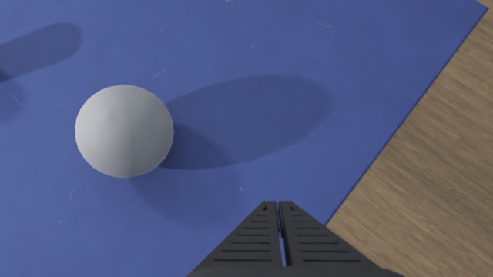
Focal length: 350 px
**Is the separation between the spot at pixel [162, 4] and the tool tip below 0.5 meters?**
yes

**my fingertips and the ball @ [124, 131]: how far apart?**
0.099 meters

**whats the distance gripper tips -> the spot at pixel [142, 130]**
0.095 meters

**How far off are the gripper fingertips from the spot at pixel [173, 187]?**
0.115 meters

